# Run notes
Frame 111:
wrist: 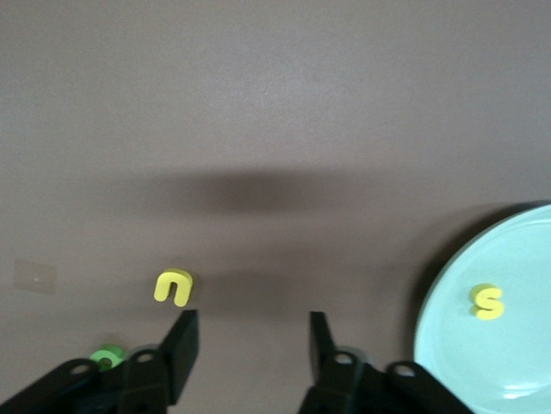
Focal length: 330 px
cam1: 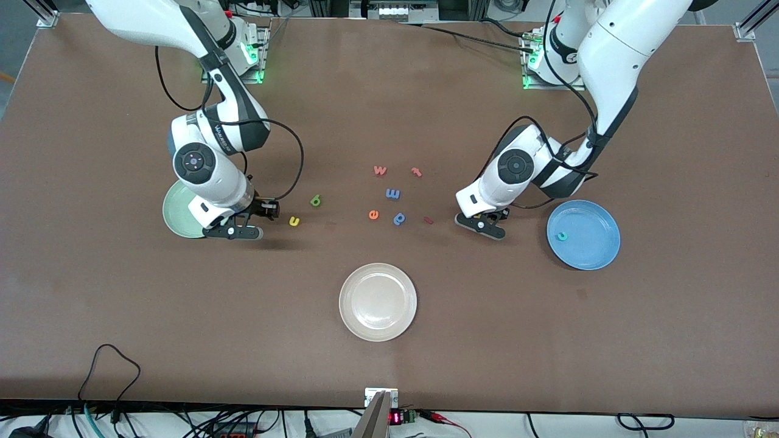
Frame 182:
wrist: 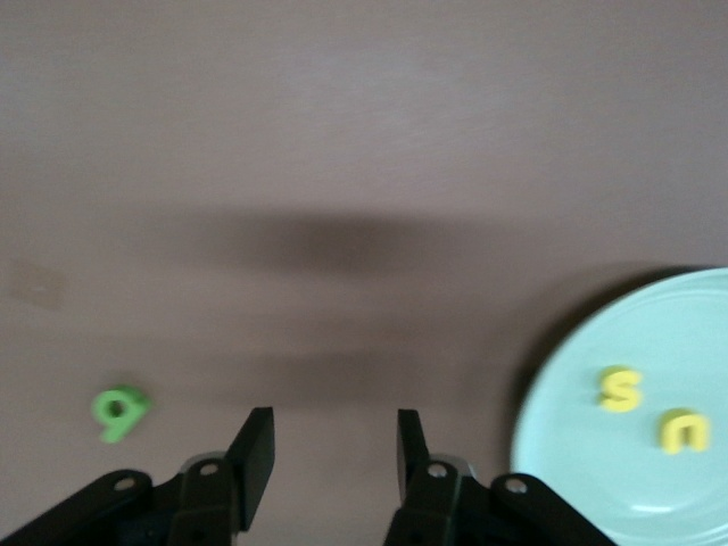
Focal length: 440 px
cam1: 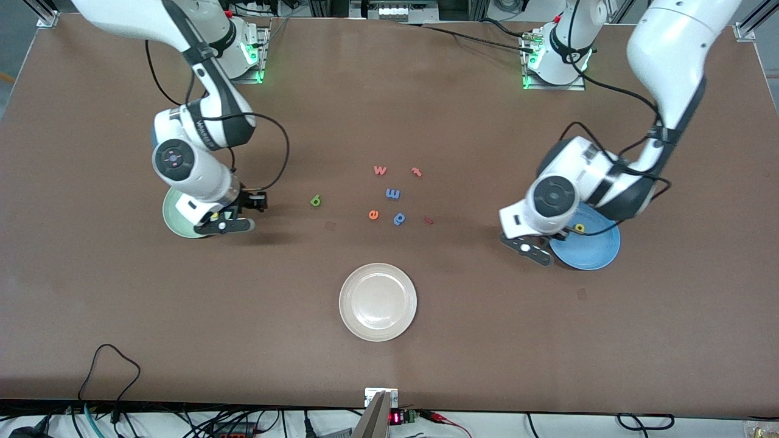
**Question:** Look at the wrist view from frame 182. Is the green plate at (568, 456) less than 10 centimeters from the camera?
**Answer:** no

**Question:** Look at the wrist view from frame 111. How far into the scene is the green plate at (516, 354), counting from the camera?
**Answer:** 25.1 centimeters

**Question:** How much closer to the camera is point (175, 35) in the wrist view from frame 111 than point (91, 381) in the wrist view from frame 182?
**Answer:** 4.5 centimeters

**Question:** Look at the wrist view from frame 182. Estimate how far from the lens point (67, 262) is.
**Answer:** 23.6 centimeters

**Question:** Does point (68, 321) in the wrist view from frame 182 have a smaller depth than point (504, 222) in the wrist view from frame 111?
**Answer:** no

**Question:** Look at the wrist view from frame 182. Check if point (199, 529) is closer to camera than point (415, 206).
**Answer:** yes

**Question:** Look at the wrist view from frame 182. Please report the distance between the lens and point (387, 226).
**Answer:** 22.9 centimeters

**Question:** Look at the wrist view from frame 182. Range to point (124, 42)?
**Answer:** 21.1 centimeters

